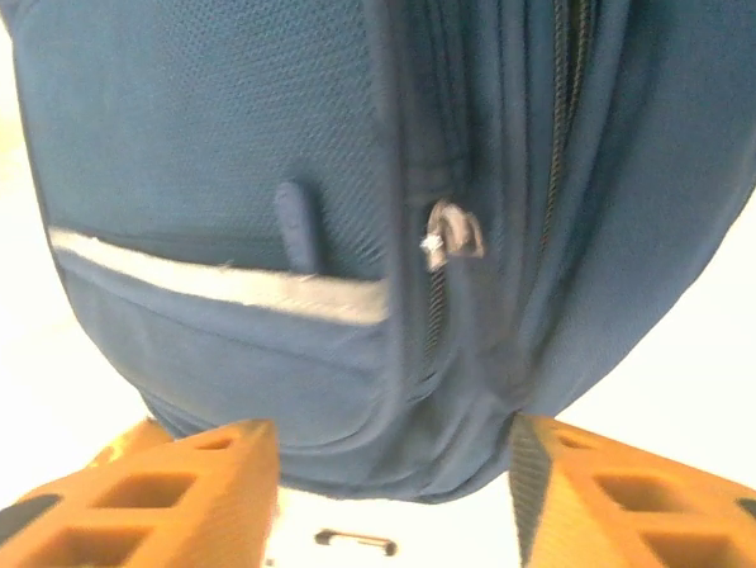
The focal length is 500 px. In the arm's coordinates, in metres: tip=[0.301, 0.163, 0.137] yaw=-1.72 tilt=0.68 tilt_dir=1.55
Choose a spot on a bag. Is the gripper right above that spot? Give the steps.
Bag: at (371, 213)
Where the gripper would land: (463, 372)
Offset right in the picture ≈ -0.017 m
Offset up in the picture ≈ 0.037 m
Picture right, in the arm's axes = (cos(yaw), sin(yaw)) = (cos(-1.72), sin(-1.72)) = (-0.149, -0.989)
Picture up, in the arm's axes = (-sin(yaw), cos(yaw)) = (0.989, -0.149)
Move = offset right · picture right + offset up · picture up = -0.017 · (-0.149, -0.989) + 0.037 · (0.989, -0.149) = (0.039, 0.011) m
Target = tip + move = (0.301, 0.163) + (0.039, 0.011) = (0.340, 0.174) m
Distance to move = √(0.039² + 0.011²) = 0.041 m
Lined up (within 0.02 m)? 0.041 ≥ 0.02, so no
